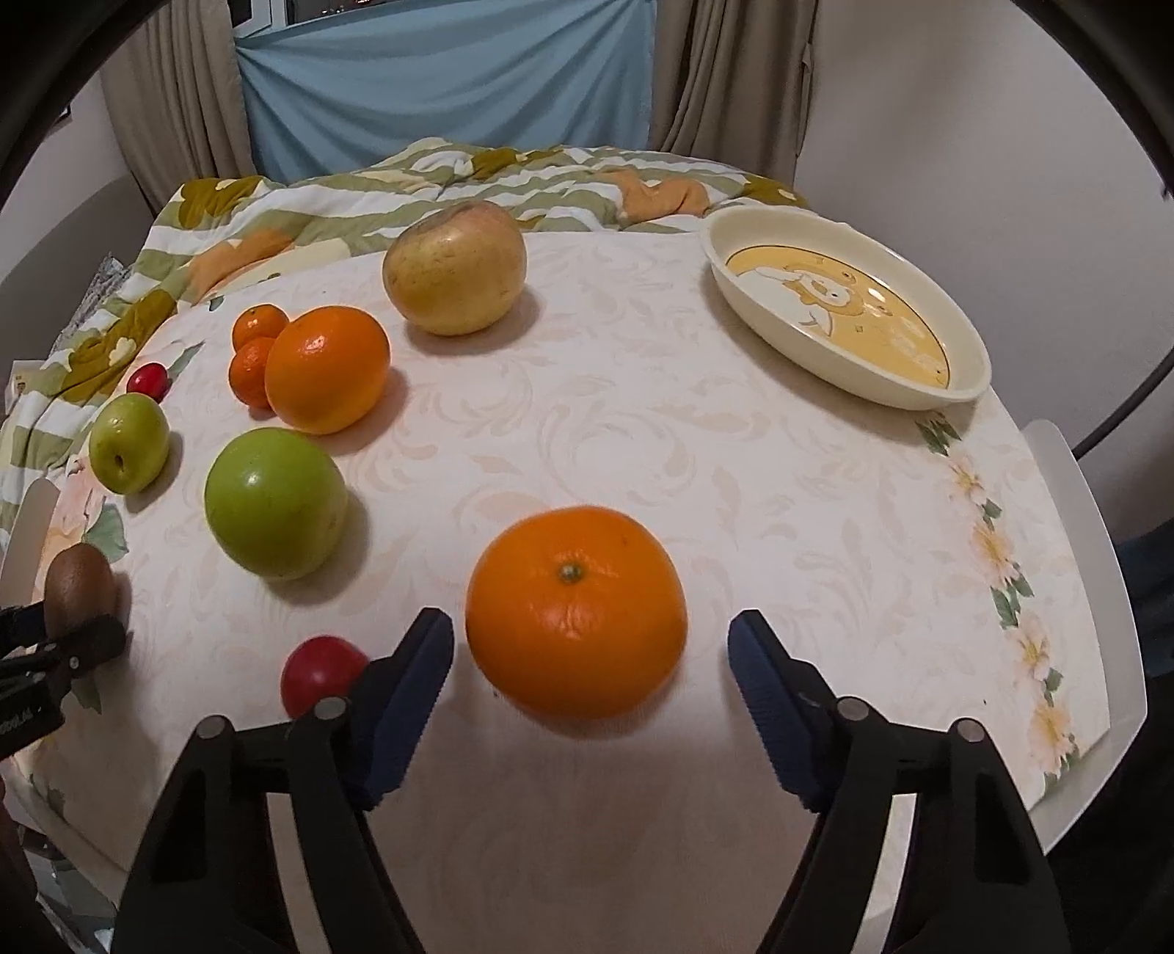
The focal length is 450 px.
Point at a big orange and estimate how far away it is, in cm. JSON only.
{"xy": [577, 621], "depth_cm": 9.6}
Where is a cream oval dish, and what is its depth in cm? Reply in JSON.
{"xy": [833, 299], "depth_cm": 24.3}
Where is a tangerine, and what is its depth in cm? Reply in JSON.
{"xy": [263, 319], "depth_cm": 18.6}
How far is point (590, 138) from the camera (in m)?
1.113
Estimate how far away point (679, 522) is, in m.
0.159
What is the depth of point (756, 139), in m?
0.991
